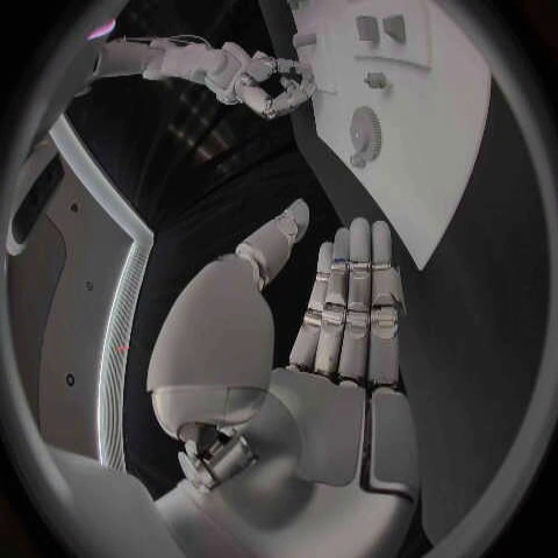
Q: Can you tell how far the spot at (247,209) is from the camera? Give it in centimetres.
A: 99.2
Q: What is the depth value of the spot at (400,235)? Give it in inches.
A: 7.0
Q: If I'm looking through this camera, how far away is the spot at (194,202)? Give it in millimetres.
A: 1326
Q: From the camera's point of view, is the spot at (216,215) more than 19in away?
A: Yes.
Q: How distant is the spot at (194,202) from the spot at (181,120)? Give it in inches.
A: 25.7
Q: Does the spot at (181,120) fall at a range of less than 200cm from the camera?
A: Yes.
